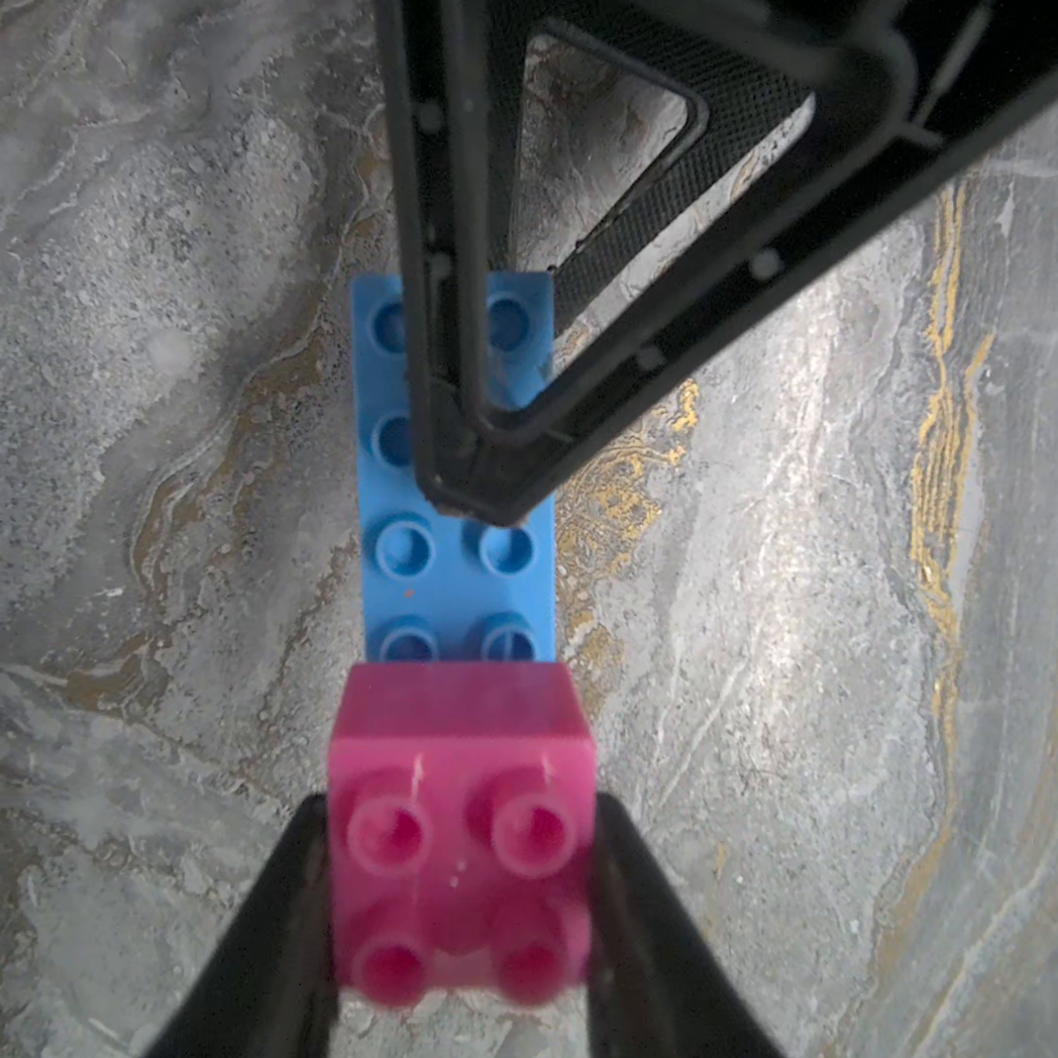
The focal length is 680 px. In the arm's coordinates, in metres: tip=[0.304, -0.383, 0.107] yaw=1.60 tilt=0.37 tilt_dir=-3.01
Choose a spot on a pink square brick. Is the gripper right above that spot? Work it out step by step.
Pink square brick: pixel (455, 768)
Spot straight below the gripper: (468, 835)
Offset right in the picture ~ 0.000 m
Offset up in the picture ~ 0.018 m
Picture right, in the arm's axes = (cos(yaw), sin(yaw)) = (cos(1.60), sin(1.60)) = (-0.029, 1.000)
Picture up, in the arm's axes = (-sin(yaw), cos(yaw)) = (-1.000, -0.029)
Move = offset right * picture right + offset up * picture up = 0.000 * (-0.029, 1.000) + 0.018 * (-1.000, -0.029) = (-0.018, -0.001) m
Goal = tip + move = (0.304, -0.383) + (-0.018, -0.001) = (0.286, -0.384) m
Length of the move = sqrt((-0.018)**2 + (-0.001)**2) = 0.018 m
Lined up (within 0.02 m)? 0.018 < 0.02, so yes
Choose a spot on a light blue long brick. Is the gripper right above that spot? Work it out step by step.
Light blue long brick: pixel (455, 561)
Spot straight below the gripper: (468, 835)
Offset right in the picture ~ -0.002 m
Offset up in the picture ~ 0.033 m
Picture right, in the arm's axes = (cos(yaw), sin(yaw)) = (cos(1.60), sin(1.60)) = (-0.029, 1.000)
Picture up, in the arm's axes = (-sin(yaw), cos(yaw)) = (-1.000, -0.029)
Move = offset right * picture right + offset up * picture up = -0.002 * (-0.029, 1.000) + 0.033 * (-1.000, -0.029) = (-0.033, -0.003) m
Goal = tip + move = (0.304, -0.383) + (-0.033, -0.003) = (0.271, -0.386) m
Length of the move = sqrt((-0.033)**2 + (-0.003)**2) = 0.033 m
Lined up (within 0.02 m)? 0.033 >= 0.02, so no
